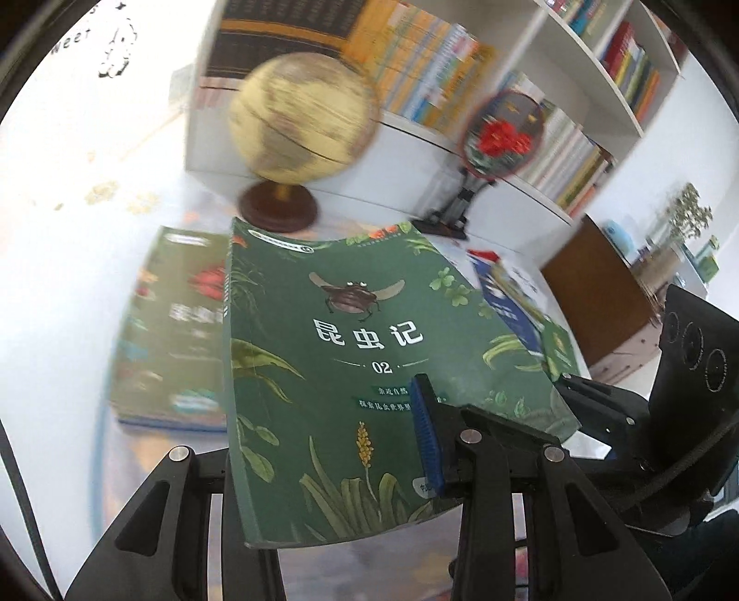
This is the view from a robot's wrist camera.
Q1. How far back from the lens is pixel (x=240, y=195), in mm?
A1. 414 mm.

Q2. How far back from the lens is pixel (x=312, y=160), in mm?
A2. 285 mm.

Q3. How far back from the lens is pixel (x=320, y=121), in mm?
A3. 249 mm.

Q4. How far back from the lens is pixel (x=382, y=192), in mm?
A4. 537 mm.

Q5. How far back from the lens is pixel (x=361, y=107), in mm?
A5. 269 mm.

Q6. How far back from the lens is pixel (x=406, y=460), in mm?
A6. 100 mm.

